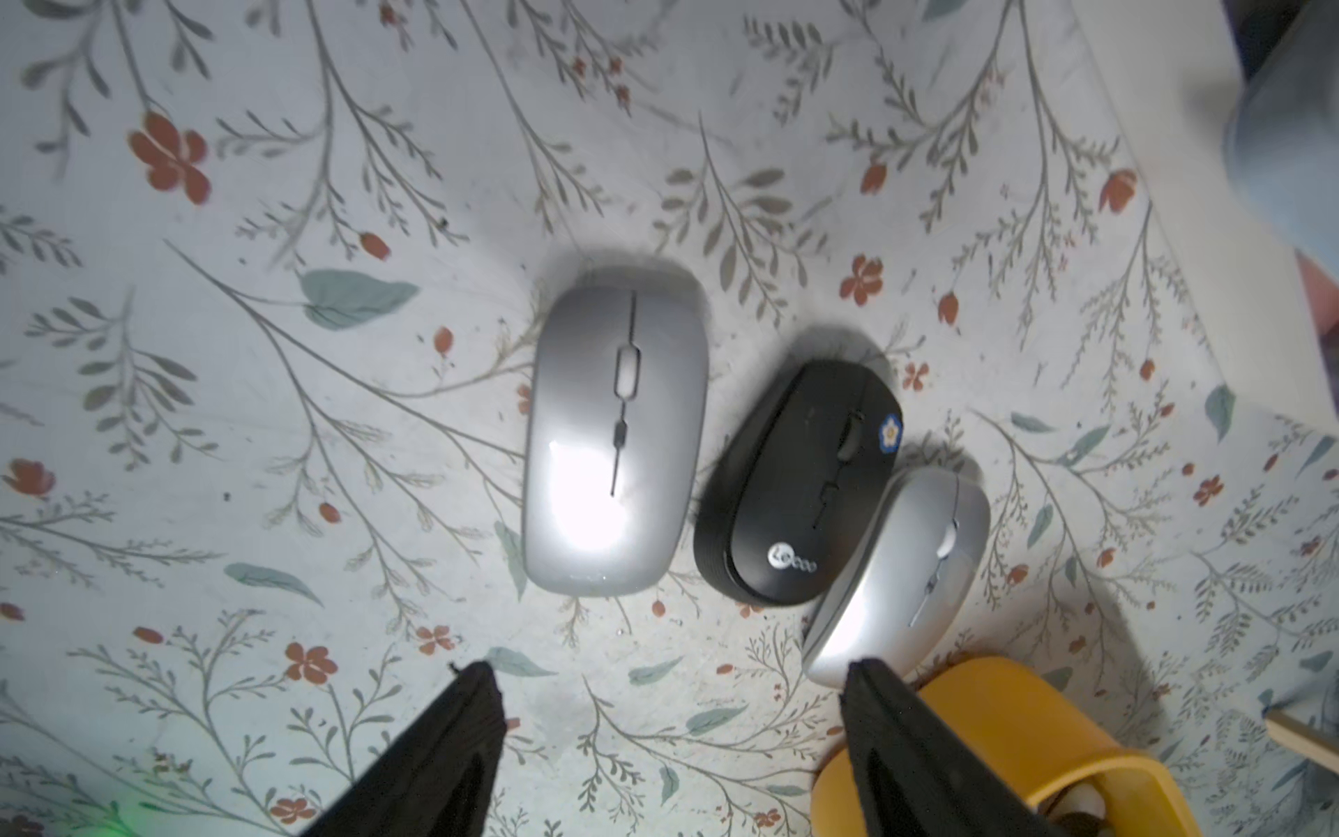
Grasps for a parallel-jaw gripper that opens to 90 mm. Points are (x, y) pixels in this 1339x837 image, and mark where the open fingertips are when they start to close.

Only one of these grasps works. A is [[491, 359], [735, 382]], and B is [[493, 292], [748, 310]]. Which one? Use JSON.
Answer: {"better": "A", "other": "slips"}

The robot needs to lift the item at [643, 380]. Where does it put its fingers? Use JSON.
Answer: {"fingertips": [[500, 442], [716, 436]]}

